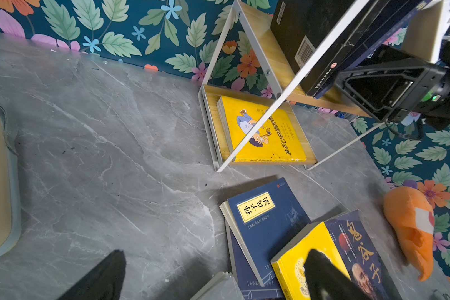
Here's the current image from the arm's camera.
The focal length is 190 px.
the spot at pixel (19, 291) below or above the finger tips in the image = Below.
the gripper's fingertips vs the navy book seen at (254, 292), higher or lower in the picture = Higher.
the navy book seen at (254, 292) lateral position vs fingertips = Right by 5.7 centimeters.
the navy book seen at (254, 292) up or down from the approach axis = Down.
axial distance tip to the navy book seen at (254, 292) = 9.6 centimeters.
